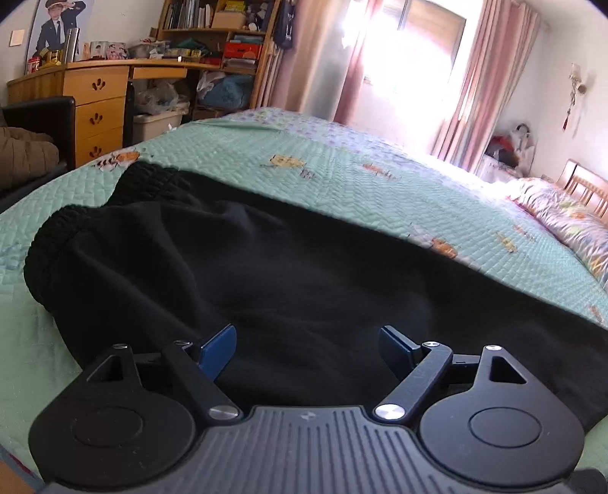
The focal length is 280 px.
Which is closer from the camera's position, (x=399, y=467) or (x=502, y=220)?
(x=399, y=467)

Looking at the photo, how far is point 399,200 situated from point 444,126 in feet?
7.125

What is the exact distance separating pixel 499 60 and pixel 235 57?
2.298 m

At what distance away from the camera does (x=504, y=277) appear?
416 mm

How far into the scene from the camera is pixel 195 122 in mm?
708

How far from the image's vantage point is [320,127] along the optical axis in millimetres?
1226

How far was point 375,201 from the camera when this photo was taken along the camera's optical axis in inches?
20.43

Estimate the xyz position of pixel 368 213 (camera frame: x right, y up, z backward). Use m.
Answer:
(0.102, 0.080, -0.458)

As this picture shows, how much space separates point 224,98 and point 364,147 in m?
1.424

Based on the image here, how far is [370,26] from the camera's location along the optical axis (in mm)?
1696

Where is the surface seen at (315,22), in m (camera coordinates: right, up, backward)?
(0.068, 1.931, -1.681)

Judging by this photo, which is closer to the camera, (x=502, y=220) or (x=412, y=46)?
(x=502, y=220)

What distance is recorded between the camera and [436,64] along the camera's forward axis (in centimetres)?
187.6

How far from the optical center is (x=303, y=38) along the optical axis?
1767mm

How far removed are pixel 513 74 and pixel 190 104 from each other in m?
2.862

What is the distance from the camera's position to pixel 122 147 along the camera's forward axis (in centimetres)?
114.9

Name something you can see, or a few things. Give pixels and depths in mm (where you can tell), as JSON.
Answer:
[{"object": "black garment", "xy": [289, 274]}, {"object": "green quilted bed", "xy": [342, 179], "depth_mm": 570}, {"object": "dark armchair", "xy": [34, 125]}]

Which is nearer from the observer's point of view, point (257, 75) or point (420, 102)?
point (257, 75)
